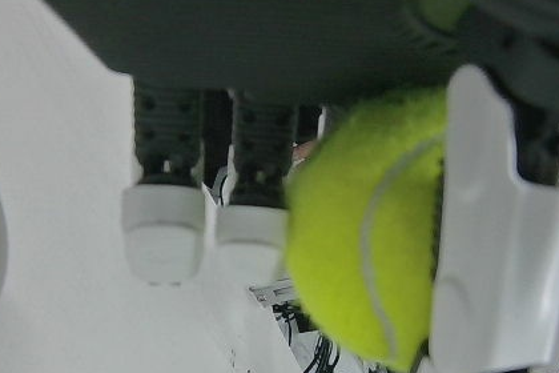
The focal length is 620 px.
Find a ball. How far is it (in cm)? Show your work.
Location: (373, 259)
Endpoints: (351, 352), (370, 101)
Size in the image = sqrt((370 - 351)^2 + (352 - 101)^2) = 252 px
Physical size ≈ 5.1 cm
Distance from the camera = focal length * physical size / size in the image = 620 * 5.1 / 252 = 12.5 cm
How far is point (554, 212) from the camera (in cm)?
8.0
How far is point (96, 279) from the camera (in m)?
0.423
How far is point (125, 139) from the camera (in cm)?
50.4
